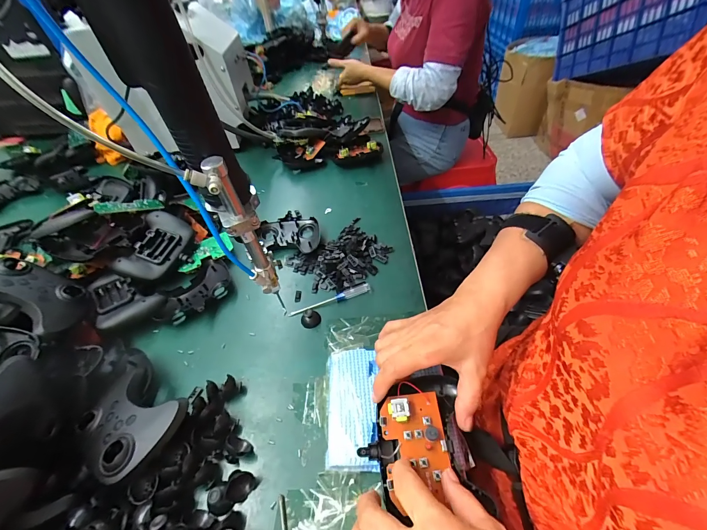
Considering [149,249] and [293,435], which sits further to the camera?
[149,249]

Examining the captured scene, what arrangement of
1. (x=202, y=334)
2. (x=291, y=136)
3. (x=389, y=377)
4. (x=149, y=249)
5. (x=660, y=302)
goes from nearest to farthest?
1. (x=660, y=302)
2. (x=389, y=377)
3. (x=202, y=334)
4. (x=149, y=249)
5. (x=291, y=136)

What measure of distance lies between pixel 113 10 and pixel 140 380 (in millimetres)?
361

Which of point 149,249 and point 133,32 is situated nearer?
point 133,32

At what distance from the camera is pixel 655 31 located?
3.920 ft

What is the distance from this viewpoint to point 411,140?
3.606ft

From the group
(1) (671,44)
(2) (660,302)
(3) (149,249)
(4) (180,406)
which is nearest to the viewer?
(2) (660,302)

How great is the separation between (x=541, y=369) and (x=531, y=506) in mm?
114

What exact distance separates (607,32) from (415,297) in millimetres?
1879

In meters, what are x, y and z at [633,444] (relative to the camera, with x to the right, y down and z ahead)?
(0.145, 0.093, 0.160)

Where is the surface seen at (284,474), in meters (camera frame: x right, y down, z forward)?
(-0.068, 0.207, 0.305)

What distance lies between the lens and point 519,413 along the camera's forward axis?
0.950ft

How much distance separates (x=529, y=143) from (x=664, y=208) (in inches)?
105.92

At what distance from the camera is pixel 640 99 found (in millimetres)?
256

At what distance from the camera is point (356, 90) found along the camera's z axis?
3.347 feet

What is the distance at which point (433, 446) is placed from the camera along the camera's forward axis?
276mm

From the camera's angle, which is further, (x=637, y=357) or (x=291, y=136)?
(x=291, y=136)

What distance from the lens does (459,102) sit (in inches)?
37.77

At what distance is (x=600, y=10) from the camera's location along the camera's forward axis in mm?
1498

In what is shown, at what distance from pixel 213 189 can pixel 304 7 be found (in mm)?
1619

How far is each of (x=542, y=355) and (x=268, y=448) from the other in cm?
28.2

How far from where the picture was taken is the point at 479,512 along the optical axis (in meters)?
0.220

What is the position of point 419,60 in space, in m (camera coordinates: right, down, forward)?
(0.208, -0.644, 0.973)
